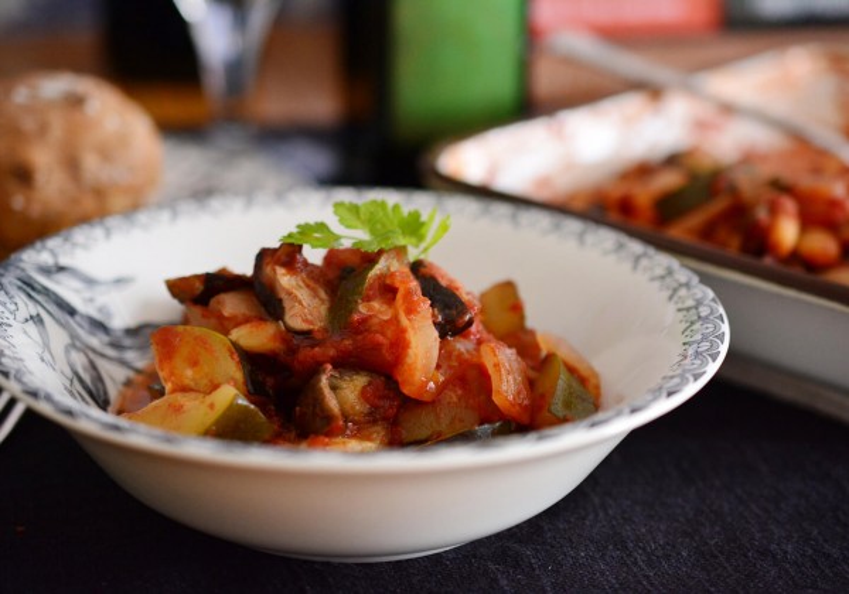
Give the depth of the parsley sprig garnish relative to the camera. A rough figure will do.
45 cm

